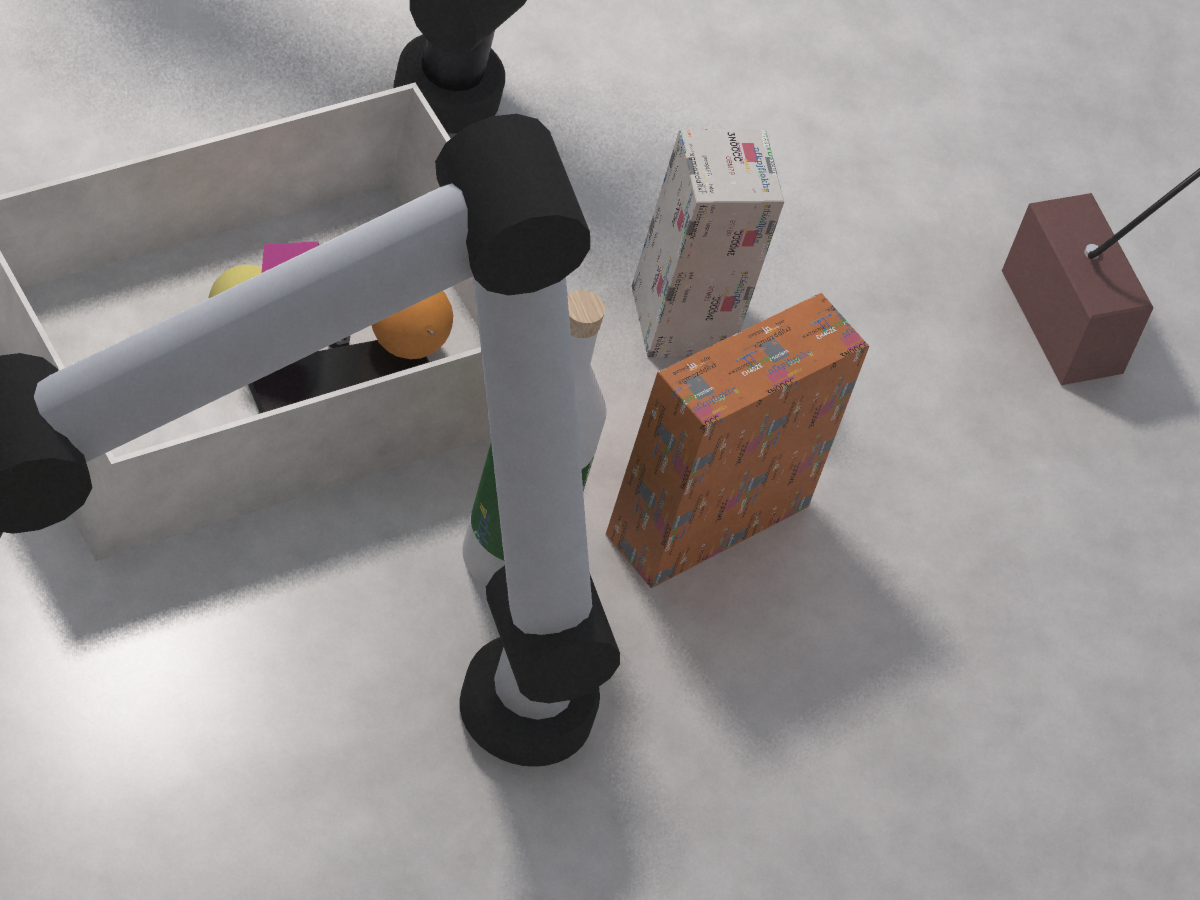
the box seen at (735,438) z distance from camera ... 3.2m
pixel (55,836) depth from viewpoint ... 3.0m
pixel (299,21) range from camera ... 3.5m
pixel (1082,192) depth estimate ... 3.6m
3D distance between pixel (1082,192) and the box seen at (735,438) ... 0.6m
